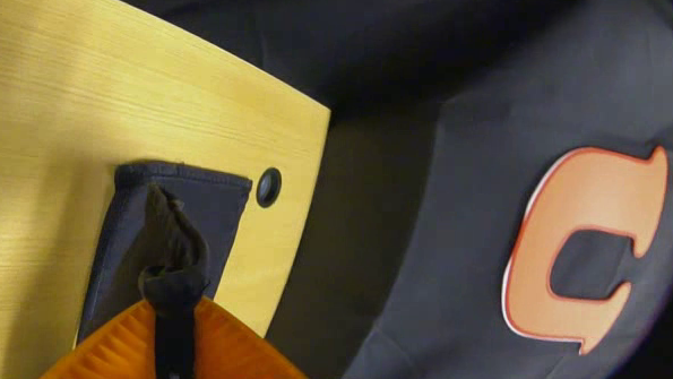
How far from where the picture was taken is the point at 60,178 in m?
0.210

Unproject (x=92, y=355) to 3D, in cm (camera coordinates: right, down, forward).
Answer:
(-6.7, 6.2, 8.3)

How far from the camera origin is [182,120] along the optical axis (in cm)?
31.4

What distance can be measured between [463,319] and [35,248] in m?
0.569

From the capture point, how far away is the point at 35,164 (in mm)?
187

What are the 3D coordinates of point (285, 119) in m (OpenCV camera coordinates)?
(-0.068, -0.109, 0.489)

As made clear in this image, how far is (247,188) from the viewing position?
0.430 m

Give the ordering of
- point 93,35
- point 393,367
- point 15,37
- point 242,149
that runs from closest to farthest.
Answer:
1. point 15,37
2. point 93,35
3. point 242,149
4. point 393,367

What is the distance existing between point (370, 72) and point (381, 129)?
0.110m

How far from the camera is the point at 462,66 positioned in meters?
0.507

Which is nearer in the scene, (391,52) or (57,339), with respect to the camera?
(57,339)

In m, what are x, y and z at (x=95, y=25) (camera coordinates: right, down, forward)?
(-0.170, -0.143, 0.200)

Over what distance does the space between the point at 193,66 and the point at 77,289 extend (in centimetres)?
26.6

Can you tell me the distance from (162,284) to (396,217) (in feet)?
1.551

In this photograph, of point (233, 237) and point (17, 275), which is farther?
point (233, 237)

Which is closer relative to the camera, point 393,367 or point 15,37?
point 15,37

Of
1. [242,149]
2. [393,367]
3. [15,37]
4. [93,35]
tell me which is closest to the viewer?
[15,37]

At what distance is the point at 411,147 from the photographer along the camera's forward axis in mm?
554

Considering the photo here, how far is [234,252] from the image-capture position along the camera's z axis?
459 mm

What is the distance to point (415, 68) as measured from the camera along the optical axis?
1.783 feet

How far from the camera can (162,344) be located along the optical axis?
0.334 ft

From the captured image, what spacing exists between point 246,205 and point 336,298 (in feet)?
0.921

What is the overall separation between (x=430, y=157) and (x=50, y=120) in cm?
49.1
